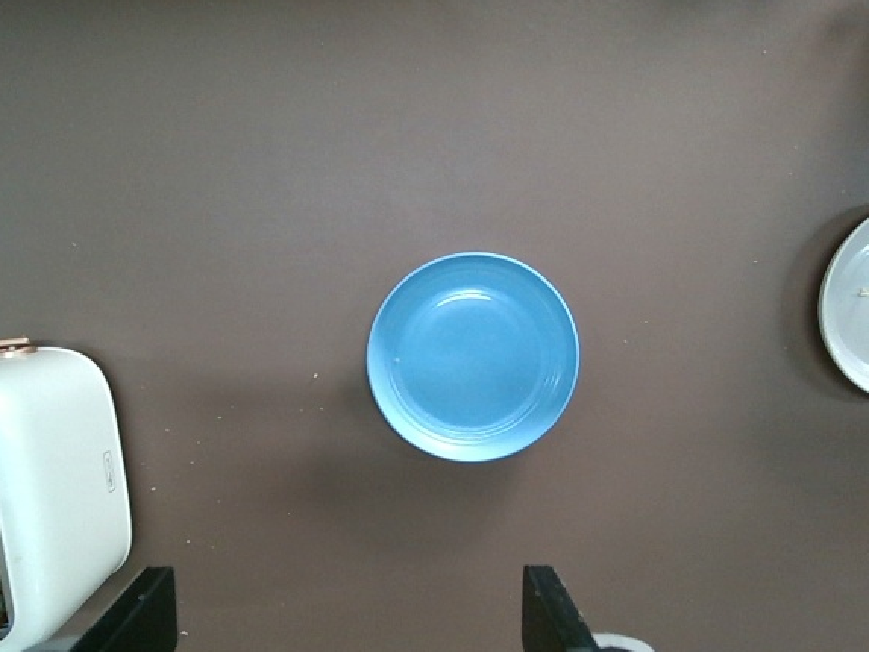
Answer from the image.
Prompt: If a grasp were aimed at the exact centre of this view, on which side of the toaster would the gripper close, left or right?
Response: Right

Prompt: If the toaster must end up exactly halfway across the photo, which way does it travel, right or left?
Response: Right

